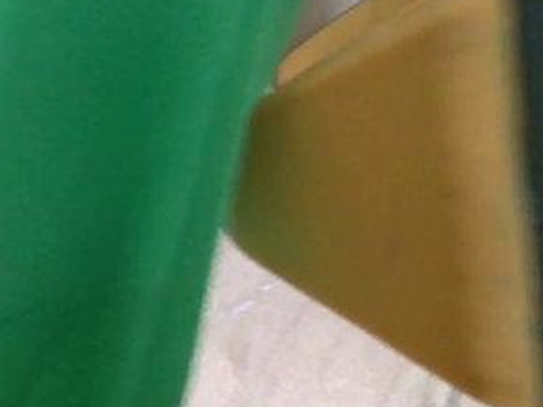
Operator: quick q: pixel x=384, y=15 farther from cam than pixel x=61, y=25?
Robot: Yes.
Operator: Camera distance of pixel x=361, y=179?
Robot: ~0.066 meters.
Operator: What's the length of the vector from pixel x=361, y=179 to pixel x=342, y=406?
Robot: ~0.116 meters.
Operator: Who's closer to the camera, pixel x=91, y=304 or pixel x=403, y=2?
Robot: Pixel x=91, y=304.
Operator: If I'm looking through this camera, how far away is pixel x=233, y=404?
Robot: ~0.135 meters.
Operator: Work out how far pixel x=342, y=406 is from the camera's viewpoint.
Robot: ~0.172 meters.
